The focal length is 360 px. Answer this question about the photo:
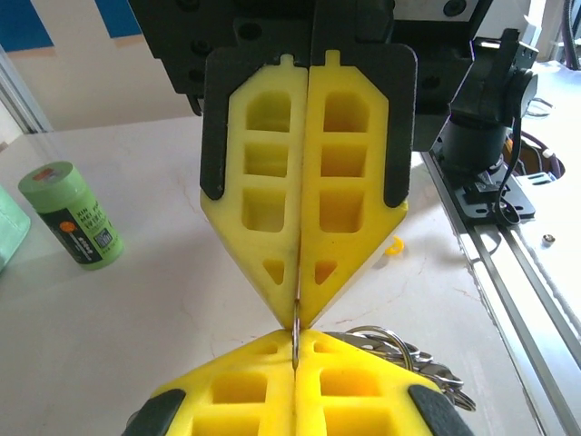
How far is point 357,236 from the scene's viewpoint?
8.4 cm

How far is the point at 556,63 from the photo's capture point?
609 millimetres

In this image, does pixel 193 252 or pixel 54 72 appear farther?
pixel 54 72

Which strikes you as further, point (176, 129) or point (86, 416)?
point (176, 129)

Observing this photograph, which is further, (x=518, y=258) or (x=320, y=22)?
(x=518, y=258)

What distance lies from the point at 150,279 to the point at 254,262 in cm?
31.0

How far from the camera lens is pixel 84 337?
317 mm

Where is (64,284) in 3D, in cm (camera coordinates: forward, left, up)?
(36.9, 23.7, -7.0)

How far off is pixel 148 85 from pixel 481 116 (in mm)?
605

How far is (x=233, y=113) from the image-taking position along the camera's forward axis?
87 mm

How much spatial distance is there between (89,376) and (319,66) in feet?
1.024

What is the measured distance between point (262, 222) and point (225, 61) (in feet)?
0.136

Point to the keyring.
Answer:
(413, 359)

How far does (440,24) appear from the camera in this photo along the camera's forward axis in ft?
0.353

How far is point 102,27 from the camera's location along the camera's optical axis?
0.633m

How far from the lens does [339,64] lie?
86mm

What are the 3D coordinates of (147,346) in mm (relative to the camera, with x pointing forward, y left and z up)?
(302, 122, -110)

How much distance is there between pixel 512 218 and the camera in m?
0.350
